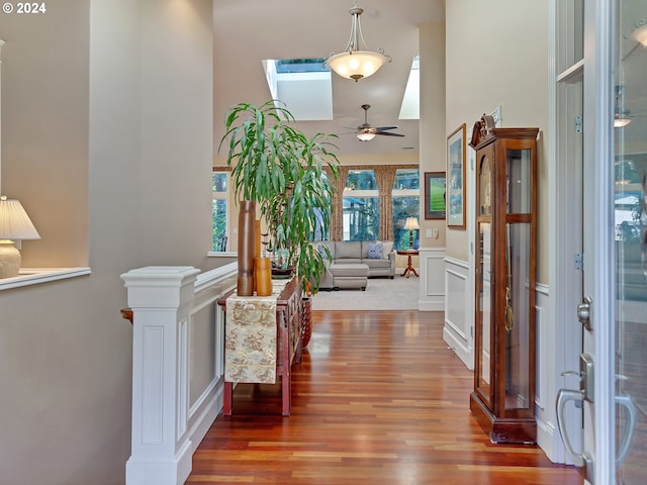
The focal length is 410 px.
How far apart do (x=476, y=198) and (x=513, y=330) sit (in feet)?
2.87

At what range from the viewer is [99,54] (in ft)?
10.4

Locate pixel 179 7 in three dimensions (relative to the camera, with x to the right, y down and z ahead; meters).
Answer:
(-1.52, -2.49, 4.30)

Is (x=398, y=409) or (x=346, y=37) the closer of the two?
(x=398, y=409)

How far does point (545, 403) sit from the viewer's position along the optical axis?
214cm

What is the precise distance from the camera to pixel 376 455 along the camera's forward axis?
6.89ft

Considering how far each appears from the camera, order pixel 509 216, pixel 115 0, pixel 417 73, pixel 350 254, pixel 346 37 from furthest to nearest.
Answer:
1. pixel 350 254
2. pixel 417 73
3. pixel 346 37
4. pixel 115 0
5. pixel 509 216

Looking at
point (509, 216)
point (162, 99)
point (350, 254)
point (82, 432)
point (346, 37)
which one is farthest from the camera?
point (350, 254)

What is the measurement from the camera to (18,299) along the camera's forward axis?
89.8 inches

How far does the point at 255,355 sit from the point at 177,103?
10.1 feet

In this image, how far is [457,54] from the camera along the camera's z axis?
12.7ft

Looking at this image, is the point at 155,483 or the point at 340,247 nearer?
the point at 155,483

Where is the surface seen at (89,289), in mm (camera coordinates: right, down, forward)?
(-1742, 350, 3023)

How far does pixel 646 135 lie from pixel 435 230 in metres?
5.42

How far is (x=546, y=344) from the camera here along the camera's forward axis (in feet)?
6.96

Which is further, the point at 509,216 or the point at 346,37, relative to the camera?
the point at 346,37

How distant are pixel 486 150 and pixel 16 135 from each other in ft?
10.9

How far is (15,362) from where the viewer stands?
2.26 metres

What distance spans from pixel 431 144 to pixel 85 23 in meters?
4.47

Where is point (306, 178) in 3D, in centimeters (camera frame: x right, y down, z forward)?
(-13, -49, 309)

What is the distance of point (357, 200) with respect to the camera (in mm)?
11469

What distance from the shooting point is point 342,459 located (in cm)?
206

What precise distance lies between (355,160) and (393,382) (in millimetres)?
8827
